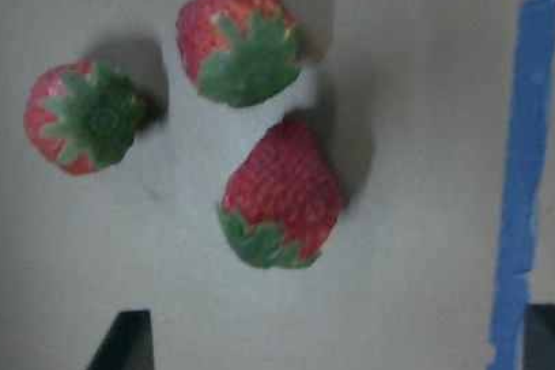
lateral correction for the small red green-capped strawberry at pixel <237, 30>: left
